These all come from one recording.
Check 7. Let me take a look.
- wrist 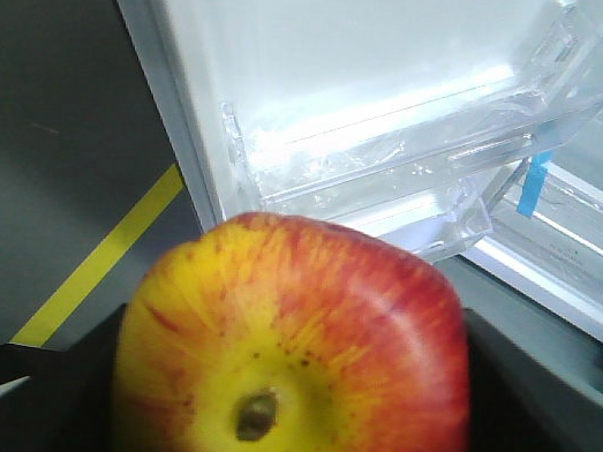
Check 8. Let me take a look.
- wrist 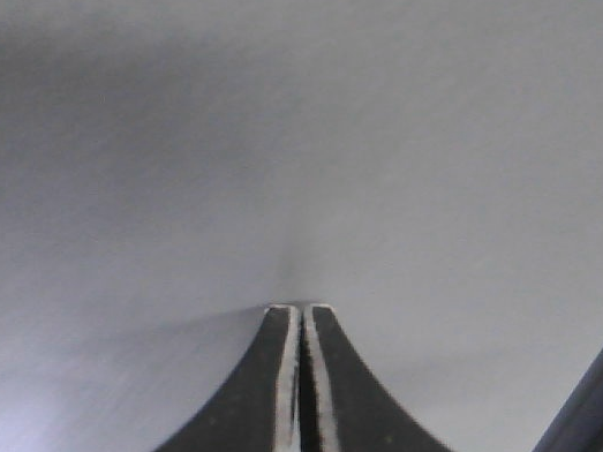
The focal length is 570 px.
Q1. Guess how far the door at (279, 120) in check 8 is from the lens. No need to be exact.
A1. 92 millimetres

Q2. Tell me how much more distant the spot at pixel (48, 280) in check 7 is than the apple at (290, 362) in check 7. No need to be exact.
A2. 992 millimetres

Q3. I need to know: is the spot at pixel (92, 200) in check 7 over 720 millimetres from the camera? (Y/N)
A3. Y

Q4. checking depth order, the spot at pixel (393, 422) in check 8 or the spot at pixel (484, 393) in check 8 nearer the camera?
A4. the spot at pixel (393, 422) in check 8

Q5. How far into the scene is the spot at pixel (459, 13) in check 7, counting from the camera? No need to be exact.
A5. 415 millimetres

